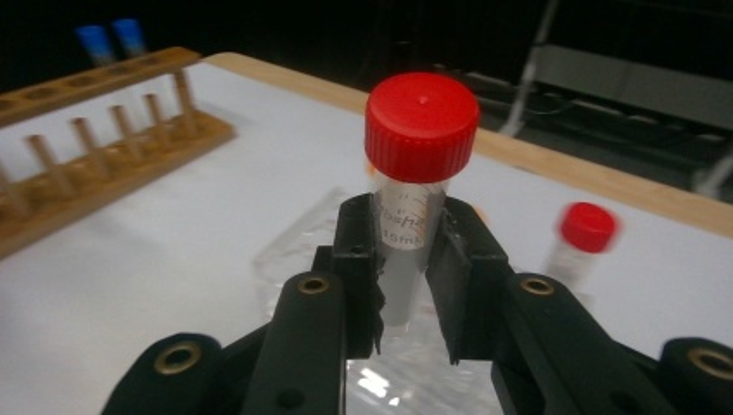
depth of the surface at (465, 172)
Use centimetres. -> 38.7 cm
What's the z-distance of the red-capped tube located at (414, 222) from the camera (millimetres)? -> 77 mm
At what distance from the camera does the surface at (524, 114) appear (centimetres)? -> 182.1 cm
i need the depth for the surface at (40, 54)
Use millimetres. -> 894 mm
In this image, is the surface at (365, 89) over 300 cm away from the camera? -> nope
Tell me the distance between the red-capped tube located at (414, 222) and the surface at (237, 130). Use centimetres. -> 39.7 cm
